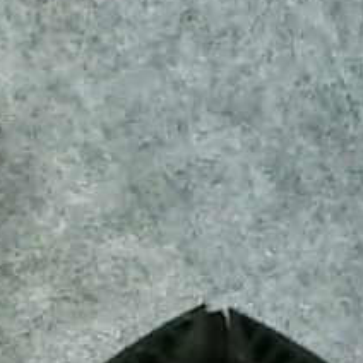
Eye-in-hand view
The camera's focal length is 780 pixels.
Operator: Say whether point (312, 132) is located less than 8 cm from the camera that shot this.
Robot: No.
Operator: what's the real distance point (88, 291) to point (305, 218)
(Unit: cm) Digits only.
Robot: 6.8
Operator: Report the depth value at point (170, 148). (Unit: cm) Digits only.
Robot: 21.6
